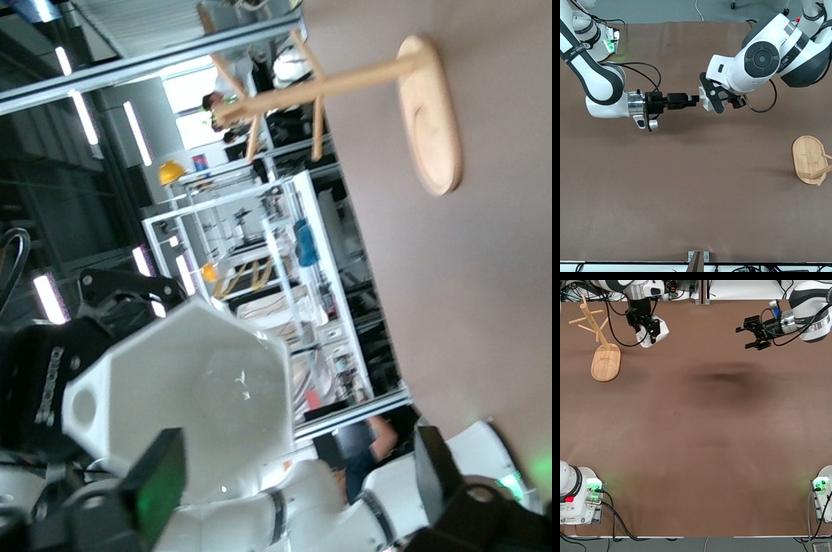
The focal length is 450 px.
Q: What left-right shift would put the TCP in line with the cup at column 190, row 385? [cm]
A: Left by 4.4cm
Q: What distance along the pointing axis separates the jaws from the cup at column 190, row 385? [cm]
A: 1.5cm
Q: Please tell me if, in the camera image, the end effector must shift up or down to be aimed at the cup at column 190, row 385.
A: Up
